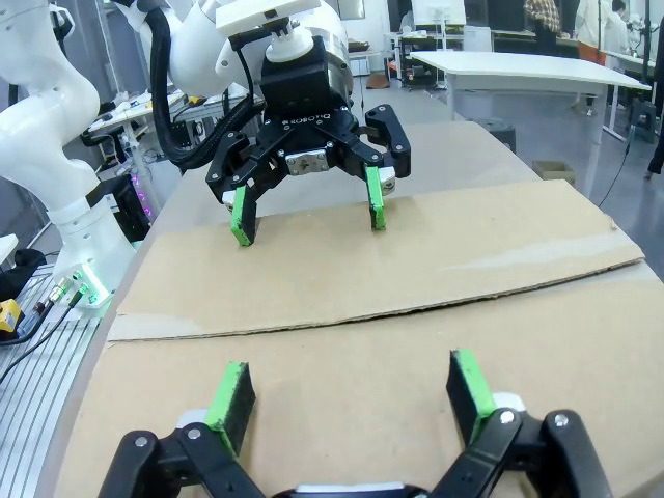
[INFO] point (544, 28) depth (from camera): 4347 millimetres
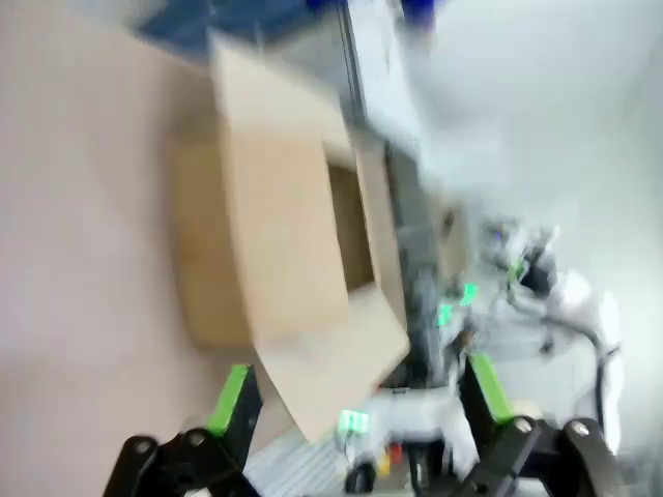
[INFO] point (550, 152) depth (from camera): 2617 millimetres
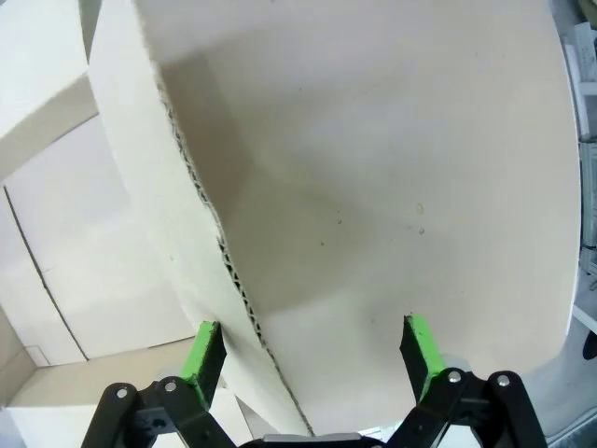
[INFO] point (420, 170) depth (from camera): 292 millimetres
